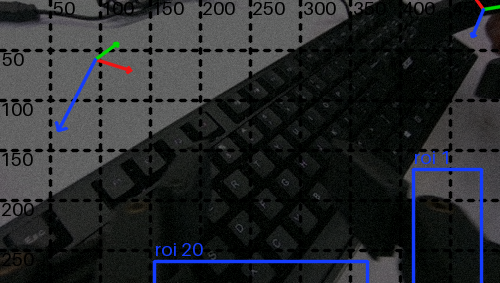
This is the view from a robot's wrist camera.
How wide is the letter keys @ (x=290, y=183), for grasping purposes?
Something like 15 mm.
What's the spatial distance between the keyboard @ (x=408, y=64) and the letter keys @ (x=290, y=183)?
They're about 195 mm apart.
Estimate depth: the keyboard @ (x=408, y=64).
It's about 251 mm away.
